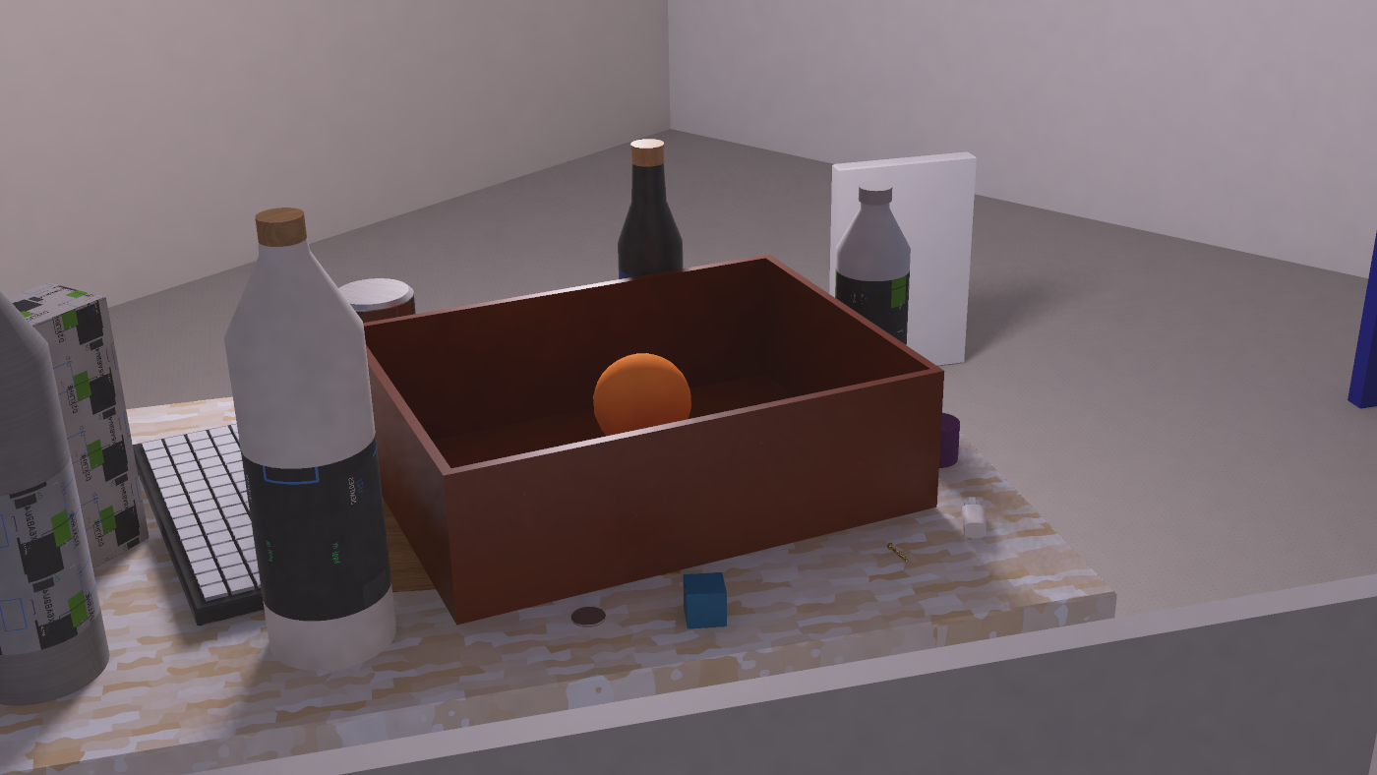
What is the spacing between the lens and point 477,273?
14.384 ft

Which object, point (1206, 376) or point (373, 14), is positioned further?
point (373, 14)

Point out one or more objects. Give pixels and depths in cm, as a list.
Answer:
- plug (974, 518): 122.9 cm
- coin (588, 617): 113.3 cm

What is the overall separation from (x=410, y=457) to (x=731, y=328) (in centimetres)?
40.9

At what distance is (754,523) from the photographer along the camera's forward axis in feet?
3.952

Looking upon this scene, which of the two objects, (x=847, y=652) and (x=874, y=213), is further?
(x=874, y=213)

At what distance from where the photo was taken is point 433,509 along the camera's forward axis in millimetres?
1129

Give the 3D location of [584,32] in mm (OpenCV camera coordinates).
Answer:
(-346, -1181, 5276)

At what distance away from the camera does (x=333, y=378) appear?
1.003 m

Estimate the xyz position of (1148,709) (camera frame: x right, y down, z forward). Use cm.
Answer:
(24.5, 17.2, 84.4)

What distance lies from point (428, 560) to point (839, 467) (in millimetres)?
319

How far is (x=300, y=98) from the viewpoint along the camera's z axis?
448.4 centimetres

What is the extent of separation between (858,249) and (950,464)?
21.5 centimetres

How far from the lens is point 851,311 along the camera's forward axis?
1.341 meters

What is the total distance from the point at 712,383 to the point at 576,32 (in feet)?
12.969

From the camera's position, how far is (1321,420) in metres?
3.457

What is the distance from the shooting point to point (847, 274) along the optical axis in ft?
4.686
